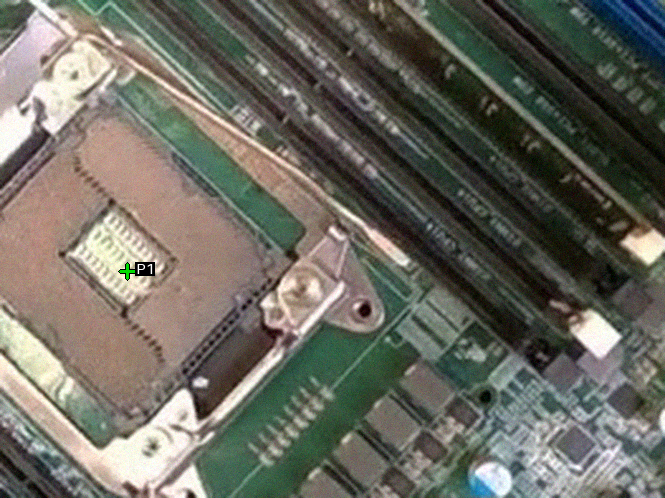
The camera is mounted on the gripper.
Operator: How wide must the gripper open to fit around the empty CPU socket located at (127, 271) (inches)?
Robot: 2.4 inches
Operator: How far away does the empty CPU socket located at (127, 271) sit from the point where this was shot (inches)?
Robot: 8.6 inches
